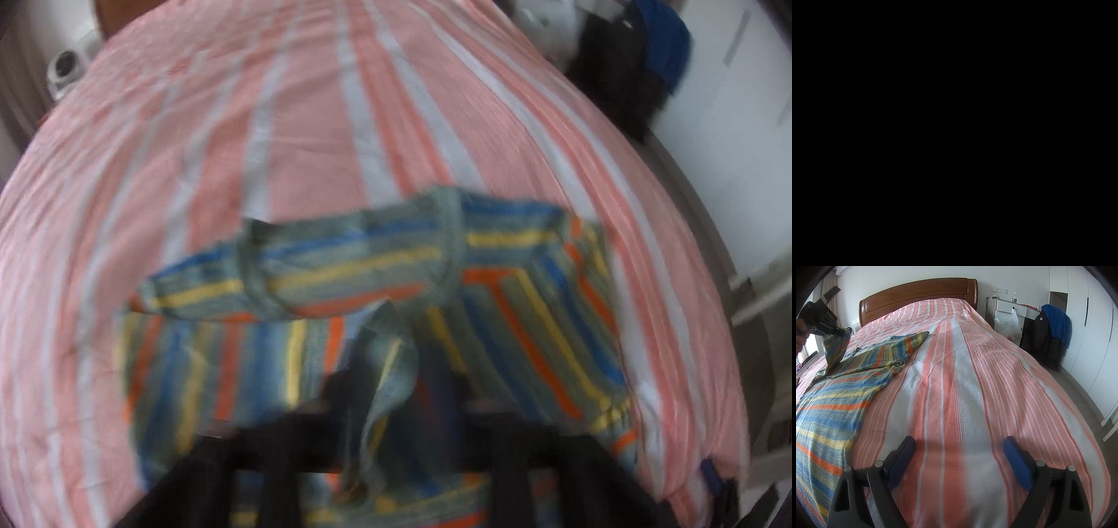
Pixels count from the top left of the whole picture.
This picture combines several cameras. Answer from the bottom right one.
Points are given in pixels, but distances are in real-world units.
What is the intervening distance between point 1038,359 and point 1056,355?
11.54 inches

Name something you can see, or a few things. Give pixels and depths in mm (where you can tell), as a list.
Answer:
- white nightstand (1013, 308): 1038 mm
- sweater (836, 391)
- plastic bag (1007, 324): 1161 mm
- sleeve (835, 350)
- wooden headboard (916, 292)

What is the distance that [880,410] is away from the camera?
12.0 centimetres

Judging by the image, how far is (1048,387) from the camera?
0.136 m

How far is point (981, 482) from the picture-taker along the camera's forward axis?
2.87 inches

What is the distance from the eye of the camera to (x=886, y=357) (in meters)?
0.228

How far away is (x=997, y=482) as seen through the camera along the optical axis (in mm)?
72

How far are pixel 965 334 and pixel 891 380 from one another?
0.756 feet

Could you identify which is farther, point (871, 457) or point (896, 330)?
point (896, 330)

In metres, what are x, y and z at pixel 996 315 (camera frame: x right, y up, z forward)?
(0.449, 1.043, 1.132)

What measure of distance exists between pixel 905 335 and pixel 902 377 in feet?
0.791

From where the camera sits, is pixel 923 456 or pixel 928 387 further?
pixel 928 387

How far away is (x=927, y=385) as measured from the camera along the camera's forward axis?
0.150 metres

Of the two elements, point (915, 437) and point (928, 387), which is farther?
point (928, 387)

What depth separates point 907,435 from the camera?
3.91 inches

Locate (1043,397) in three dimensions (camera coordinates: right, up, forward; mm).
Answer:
(102, 8, 123)

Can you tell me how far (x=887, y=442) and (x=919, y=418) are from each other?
0.128 feet

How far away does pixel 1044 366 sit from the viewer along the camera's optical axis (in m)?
1.353
